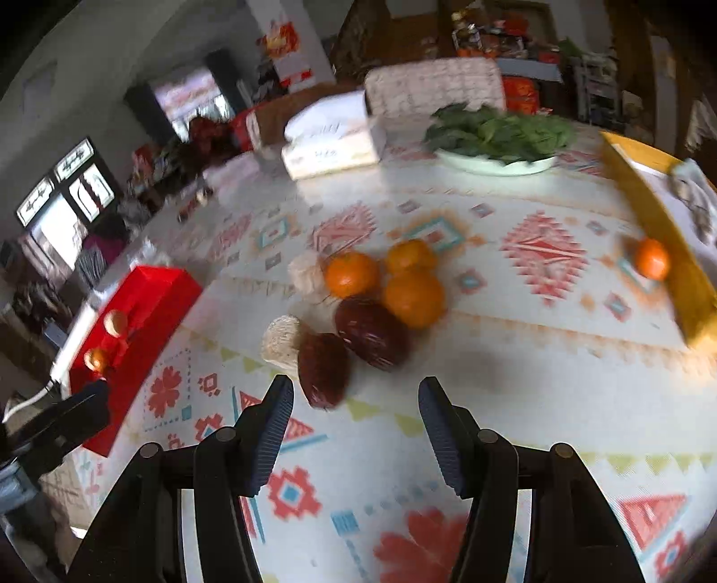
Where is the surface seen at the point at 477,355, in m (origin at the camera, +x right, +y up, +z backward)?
(0.069, -0.026, -0.141)

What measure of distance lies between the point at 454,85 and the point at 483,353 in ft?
2.608

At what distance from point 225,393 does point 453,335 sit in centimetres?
16.1

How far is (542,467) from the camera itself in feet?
0.195

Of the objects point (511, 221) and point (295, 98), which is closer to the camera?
point (511, 221)

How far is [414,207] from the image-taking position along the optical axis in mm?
245

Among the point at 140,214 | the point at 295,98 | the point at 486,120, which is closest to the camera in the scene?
the point at 486,120

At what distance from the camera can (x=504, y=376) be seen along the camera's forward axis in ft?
0.421

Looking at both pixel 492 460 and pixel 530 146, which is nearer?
pixel 492 460

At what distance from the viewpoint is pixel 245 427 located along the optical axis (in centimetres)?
8.0

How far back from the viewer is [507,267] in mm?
170

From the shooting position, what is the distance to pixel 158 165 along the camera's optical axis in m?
2.726

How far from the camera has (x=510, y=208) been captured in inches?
8.14

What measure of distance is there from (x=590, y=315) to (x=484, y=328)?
76mm

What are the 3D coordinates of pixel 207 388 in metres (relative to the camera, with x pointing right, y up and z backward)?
(-0.115, -0.061, -0.187)

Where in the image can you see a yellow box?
(663, 233)

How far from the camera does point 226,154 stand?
9.464 feet

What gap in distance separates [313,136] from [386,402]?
14.16 inches
